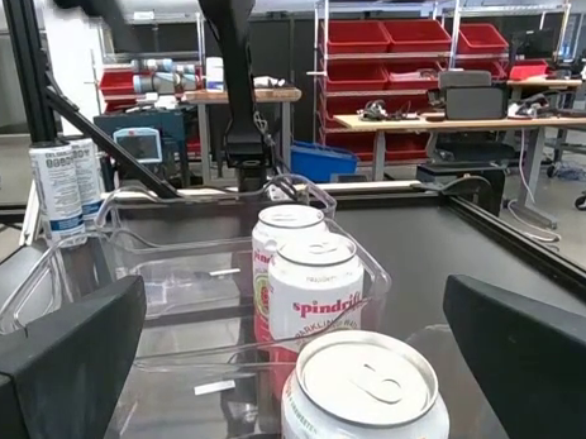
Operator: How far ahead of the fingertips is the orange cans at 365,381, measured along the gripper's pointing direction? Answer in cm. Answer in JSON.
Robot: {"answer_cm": 3.5}
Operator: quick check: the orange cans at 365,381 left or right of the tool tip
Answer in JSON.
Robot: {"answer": "right"}
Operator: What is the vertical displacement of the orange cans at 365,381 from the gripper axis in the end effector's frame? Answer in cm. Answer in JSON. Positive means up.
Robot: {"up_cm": -6.3}
